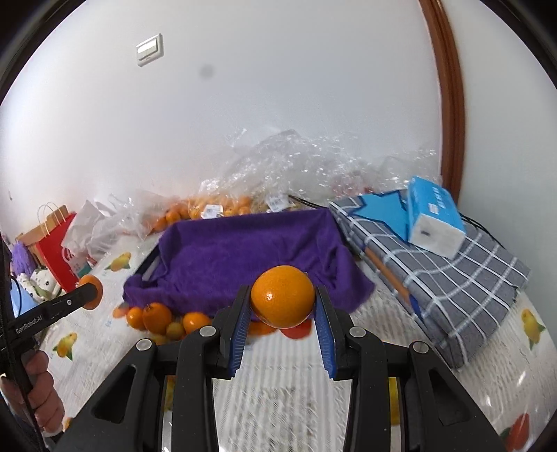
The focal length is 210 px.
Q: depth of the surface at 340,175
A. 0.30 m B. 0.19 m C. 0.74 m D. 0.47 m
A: D
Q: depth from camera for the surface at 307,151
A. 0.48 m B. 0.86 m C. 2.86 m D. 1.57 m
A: A
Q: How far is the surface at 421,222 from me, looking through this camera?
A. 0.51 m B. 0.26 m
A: B
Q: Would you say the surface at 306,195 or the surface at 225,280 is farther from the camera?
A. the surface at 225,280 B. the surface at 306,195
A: B
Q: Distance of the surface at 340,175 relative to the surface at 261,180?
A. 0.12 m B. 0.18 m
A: B
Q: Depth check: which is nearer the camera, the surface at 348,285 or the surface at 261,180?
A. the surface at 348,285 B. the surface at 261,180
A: A
